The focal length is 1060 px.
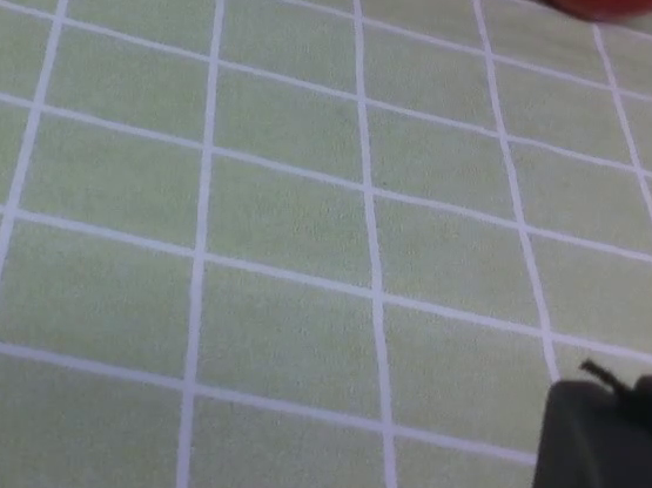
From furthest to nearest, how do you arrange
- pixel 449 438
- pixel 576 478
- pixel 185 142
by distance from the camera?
pixel 185 142 > pixel 449 438 > pixel 576 478

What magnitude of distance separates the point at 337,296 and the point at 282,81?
79mm

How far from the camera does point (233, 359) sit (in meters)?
0.24

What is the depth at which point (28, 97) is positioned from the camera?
10.64 inches

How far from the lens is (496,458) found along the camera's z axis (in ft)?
0.83

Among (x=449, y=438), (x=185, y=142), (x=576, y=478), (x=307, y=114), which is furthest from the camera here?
(x=307, y=114)

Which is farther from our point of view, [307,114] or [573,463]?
[307,114]

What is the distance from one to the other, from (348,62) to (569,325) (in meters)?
0.10

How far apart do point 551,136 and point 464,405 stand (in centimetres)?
12.1

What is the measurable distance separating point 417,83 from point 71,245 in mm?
141

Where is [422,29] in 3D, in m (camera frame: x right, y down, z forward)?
(0.032, -0.072, 0.360)

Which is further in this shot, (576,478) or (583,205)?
(583,205)

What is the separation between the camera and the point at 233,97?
0.30 m

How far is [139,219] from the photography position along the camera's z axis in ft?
0.85

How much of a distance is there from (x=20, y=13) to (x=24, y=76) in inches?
1.05

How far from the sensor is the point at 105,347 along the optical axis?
0.758 feet

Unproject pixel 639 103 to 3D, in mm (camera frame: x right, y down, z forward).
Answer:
(108, -49, 381)

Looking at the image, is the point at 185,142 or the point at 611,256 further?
the point at 611,256

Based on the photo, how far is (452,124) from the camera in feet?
1.10

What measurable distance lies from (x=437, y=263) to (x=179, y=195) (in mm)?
73

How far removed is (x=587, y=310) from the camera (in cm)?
30.1

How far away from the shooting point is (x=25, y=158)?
0.841ft

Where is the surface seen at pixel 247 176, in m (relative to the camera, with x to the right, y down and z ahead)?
(-0.021, -0.018, 0.284)
